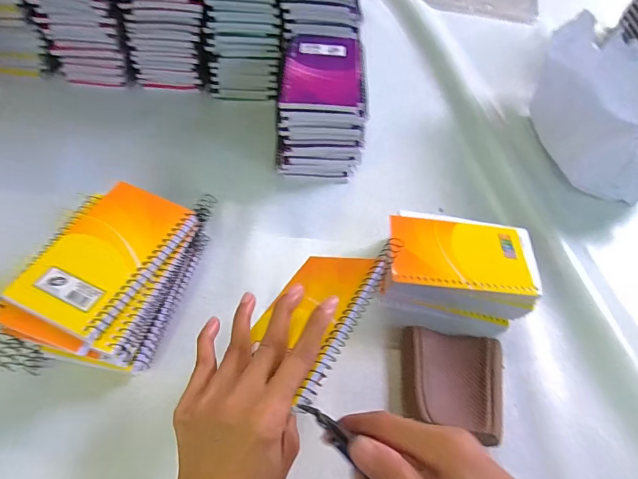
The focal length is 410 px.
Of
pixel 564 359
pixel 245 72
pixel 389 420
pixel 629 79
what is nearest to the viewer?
pixel 389 420

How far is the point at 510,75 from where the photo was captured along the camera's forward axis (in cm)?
69.5

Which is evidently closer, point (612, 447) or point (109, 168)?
point (612, 447)

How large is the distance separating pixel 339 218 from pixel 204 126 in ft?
0.804

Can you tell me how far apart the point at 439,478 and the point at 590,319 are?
0.952 feet

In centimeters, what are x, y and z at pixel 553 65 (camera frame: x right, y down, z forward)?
(31.1, -23.1, 55.0)

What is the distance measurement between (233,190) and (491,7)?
2.235 ft

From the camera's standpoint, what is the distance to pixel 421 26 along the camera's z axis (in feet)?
2.531

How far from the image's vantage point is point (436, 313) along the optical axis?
0.411m

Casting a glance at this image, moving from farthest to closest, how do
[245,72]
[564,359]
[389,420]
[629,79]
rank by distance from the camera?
1. [245,72]
2. [629,79]
3. [564,359]
4. [389,420]

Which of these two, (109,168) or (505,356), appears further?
(109,168)

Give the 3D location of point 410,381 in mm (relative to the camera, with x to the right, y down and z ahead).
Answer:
(80, 123, 356)

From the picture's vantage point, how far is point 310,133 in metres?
0.467

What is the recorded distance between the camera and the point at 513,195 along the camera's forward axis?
50.3cm

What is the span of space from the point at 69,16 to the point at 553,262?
660mm

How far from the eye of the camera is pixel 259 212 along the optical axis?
471mm

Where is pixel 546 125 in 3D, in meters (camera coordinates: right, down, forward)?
(0.309, -0.155, 0.564)

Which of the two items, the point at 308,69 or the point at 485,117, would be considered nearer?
the point at 308,69

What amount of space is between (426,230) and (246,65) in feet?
1.140

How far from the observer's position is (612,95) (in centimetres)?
47.2

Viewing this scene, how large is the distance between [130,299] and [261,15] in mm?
389

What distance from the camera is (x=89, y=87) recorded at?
596 mm

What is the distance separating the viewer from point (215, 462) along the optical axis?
0.757 ft
